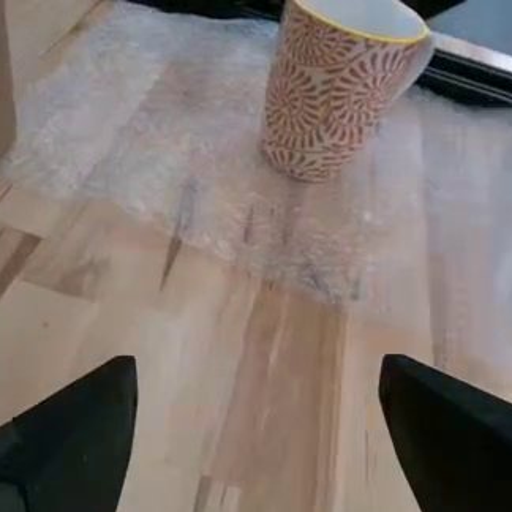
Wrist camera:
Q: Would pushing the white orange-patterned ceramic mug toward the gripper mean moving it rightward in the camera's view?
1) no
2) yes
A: 1
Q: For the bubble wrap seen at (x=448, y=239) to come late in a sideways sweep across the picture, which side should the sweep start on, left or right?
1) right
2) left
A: 2
